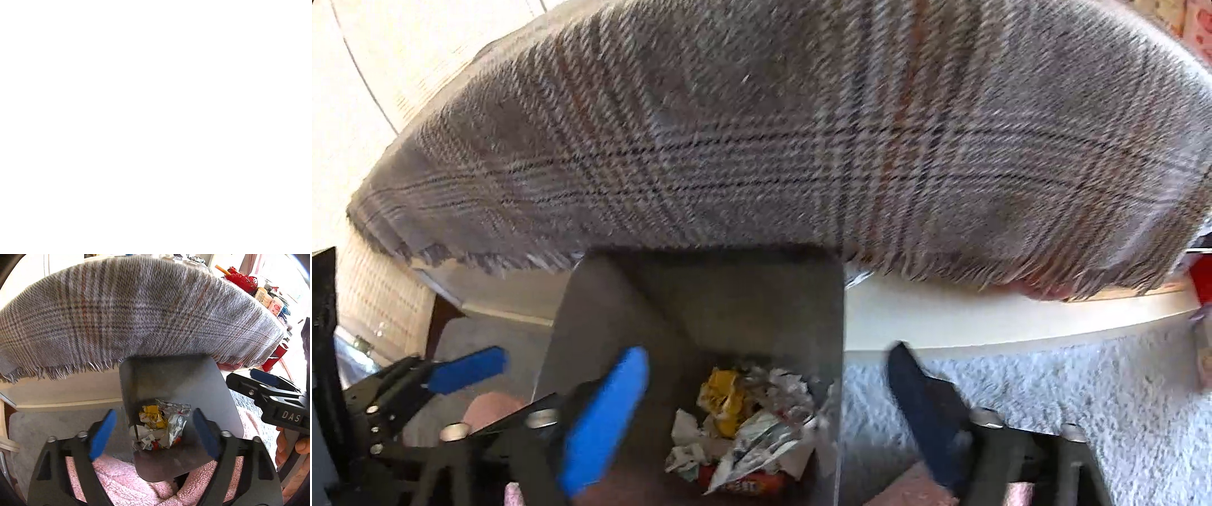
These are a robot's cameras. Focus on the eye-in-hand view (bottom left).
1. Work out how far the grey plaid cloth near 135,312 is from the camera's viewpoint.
11.1cm.
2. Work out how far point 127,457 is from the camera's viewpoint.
27.0cm.
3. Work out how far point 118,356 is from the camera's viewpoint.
17.0cm.
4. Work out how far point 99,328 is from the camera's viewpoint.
11.5cm.
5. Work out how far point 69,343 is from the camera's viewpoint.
11.4cm.
